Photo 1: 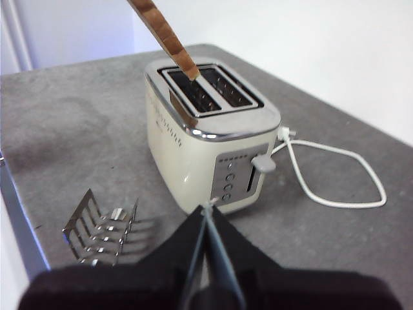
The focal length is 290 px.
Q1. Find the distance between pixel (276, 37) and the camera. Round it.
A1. ~91 centimetres

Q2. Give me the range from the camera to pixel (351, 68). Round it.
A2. ~76 centimetres

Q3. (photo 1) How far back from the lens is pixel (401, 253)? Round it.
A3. ~47 centimetres

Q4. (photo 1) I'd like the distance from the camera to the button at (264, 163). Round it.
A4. ~39 centimetres

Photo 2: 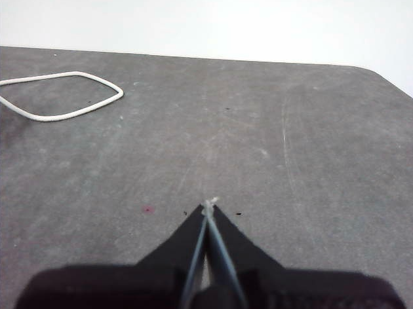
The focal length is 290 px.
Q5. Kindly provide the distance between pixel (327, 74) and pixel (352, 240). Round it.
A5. ~51 centimetres

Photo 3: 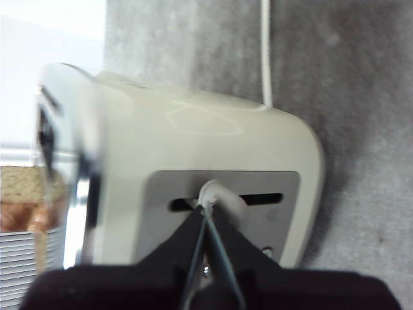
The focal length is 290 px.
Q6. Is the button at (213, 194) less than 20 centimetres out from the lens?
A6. yes

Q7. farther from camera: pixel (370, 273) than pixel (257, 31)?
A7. no

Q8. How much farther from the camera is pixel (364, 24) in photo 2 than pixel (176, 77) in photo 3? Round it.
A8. 26 centimetres

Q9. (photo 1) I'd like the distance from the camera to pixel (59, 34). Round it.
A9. ~135 centimetres

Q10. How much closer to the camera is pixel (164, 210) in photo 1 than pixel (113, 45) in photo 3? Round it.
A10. 23 centimetres

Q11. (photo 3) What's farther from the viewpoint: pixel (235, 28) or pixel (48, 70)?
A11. pixel (235, 28)

